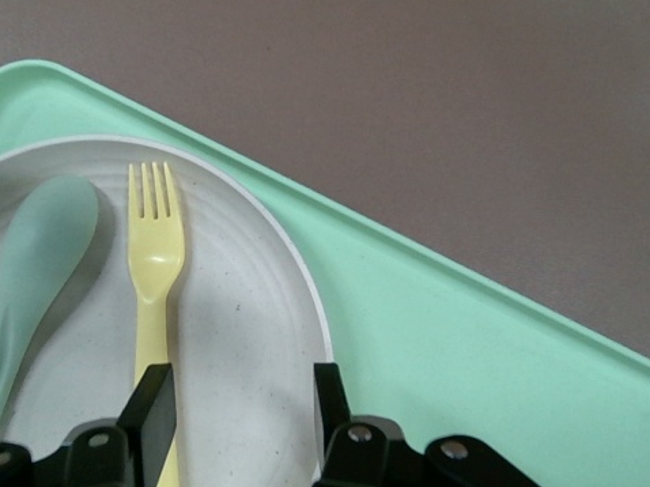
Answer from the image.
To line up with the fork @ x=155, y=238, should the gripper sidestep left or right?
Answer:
left
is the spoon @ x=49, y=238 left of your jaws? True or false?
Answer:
true
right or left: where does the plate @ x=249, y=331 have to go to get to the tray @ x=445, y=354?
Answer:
right
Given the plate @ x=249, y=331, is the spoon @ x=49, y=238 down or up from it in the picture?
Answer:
up
